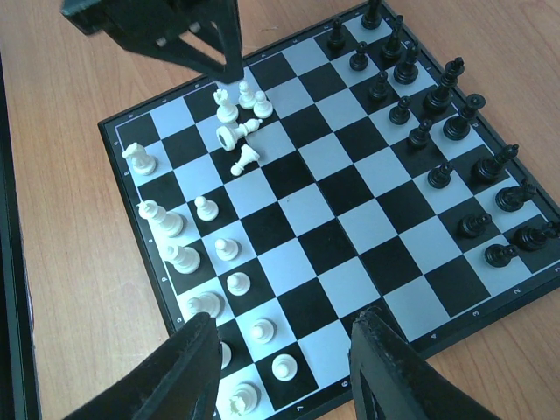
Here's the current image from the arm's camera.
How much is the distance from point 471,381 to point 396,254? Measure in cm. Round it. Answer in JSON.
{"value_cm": 9}

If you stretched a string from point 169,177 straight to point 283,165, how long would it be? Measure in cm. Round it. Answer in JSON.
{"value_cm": 9}

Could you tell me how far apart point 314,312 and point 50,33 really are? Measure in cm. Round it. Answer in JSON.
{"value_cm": 39}

